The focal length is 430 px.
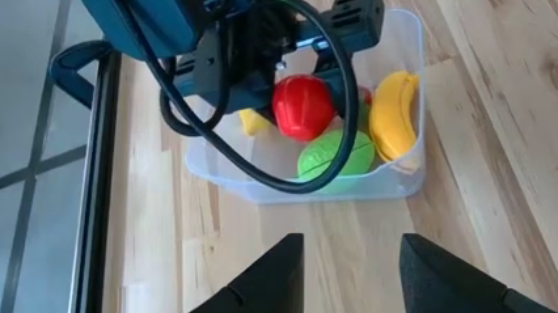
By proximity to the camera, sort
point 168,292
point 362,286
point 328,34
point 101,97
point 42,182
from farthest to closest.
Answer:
point 42,182, point 101,97, point 168,292, point 362,286, point 328,34

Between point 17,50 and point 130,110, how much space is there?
2.339 m

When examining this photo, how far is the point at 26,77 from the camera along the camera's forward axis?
7.563 ft

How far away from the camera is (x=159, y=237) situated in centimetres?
43.0

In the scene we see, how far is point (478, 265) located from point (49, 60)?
2.447 meters

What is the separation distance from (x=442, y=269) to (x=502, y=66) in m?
0.330

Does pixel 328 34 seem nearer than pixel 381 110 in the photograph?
Yes

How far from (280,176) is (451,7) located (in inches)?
9.04

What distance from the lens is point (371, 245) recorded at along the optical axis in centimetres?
33.7

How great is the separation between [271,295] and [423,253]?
38 mm

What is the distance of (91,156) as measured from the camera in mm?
518

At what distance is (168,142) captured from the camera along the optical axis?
0.477 metres

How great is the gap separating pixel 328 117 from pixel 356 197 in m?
0.073

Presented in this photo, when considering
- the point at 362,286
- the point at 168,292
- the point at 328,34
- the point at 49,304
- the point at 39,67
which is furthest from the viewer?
the point at 39,67

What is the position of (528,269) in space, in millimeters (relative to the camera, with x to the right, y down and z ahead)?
(177, 80, 280)

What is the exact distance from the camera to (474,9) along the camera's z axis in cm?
38.4

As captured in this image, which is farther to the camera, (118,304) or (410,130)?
(118,304)

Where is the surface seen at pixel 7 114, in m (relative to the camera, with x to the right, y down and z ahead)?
(-1.325, -0.201, 2.226)

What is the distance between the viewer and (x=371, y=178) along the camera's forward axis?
32.1cm

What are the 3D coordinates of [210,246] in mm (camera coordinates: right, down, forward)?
(-63, 85, 402)

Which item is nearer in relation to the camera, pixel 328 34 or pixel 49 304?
pixel 328 34

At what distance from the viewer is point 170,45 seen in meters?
0.246

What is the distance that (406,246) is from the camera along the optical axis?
9.8 centimetres
